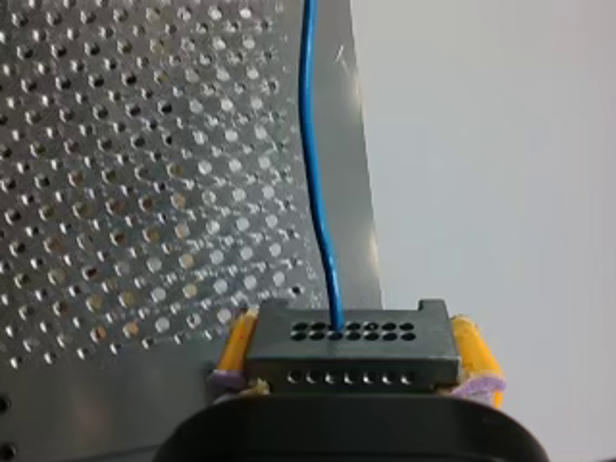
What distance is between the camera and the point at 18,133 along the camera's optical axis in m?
0.38

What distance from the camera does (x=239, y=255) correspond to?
397 mm

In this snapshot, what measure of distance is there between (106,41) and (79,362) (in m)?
0.21

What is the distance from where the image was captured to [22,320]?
1.241ft

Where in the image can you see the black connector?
[353,339]

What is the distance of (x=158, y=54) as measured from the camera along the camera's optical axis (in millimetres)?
392

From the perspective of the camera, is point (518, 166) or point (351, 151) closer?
point (351, 151)

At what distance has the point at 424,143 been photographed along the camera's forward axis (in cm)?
43.9

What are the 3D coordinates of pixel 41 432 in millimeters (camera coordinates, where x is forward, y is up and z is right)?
(378, -128, -169)

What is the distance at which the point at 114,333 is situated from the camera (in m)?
0.39

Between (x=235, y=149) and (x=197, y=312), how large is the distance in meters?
0.11

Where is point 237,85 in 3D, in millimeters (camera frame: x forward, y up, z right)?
(400, 98, -47)

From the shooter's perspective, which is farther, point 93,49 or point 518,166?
point 518,166

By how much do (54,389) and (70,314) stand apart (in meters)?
0.05

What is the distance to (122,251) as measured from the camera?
387 mm

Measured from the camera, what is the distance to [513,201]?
45.0cm

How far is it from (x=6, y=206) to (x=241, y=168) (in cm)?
14.7
